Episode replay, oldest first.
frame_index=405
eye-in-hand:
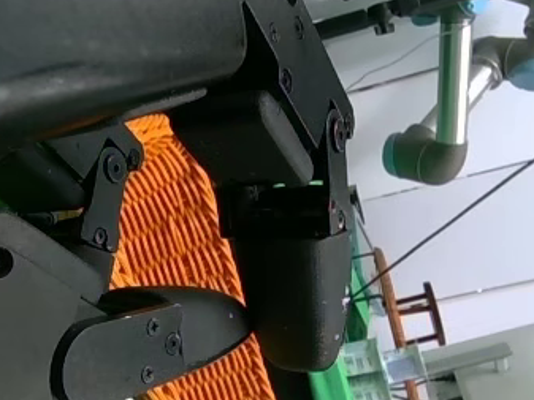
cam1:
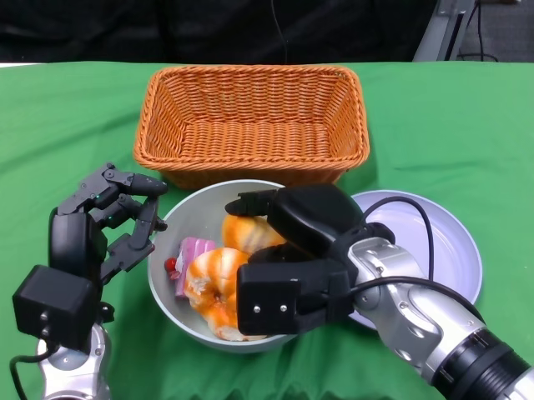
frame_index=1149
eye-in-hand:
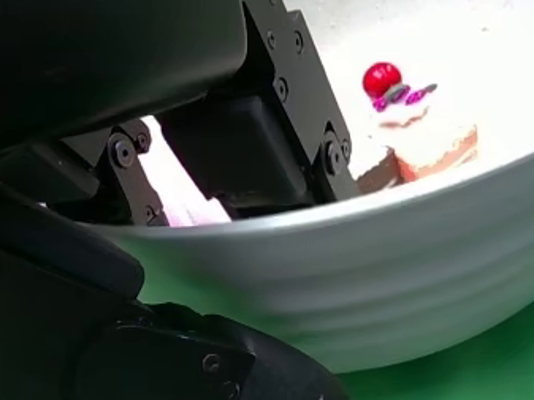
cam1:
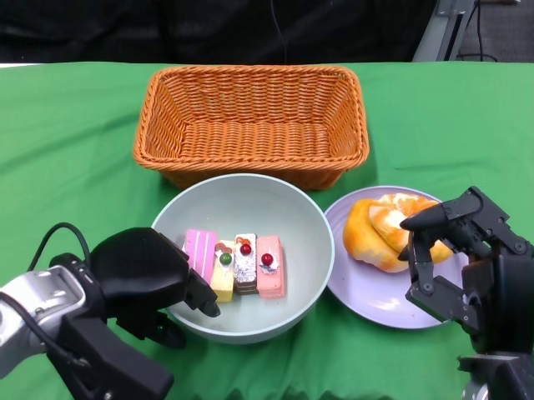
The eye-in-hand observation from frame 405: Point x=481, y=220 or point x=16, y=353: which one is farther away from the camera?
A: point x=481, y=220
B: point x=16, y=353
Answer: A
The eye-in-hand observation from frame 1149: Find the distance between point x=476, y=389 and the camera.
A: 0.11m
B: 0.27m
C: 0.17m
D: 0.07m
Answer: C
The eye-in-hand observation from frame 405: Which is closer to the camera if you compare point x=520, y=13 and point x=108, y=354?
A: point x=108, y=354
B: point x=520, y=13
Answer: A
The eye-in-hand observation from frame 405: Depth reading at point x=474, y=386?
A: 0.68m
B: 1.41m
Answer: B
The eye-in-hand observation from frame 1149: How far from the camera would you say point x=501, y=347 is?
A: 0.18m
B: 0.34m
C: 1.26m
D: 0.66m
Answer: A
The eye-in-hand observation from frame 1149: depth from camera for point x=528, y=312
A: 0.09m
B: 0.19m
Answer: B
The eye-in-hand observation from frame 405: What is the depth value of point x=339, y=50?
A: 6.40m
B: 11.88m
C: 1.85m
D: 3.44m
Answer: C
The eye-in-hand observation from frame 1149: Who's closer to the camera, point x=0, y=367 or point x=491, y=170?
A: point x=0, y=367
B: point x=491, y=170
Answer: A
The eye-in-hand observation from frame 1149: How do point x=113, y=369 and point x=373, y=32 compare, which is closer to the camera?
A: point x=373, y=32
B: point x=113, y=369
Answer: B
